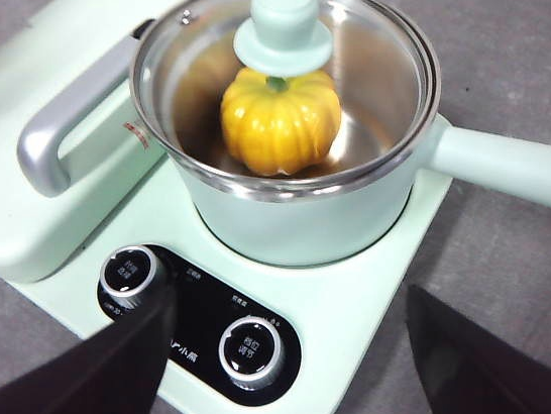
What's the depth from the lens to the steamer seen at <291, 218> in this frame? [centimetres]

22.5cm.

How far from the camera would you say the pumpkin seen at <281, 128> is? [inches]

10.9in.

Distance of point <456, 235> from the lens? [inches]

13.3in.

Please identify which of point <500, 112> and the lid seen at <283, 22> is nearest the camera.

The lid seen at <283, 22>.

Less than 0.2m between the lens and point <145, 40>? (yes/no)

No.

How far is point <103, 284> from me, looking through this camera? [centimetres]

26.1cm.

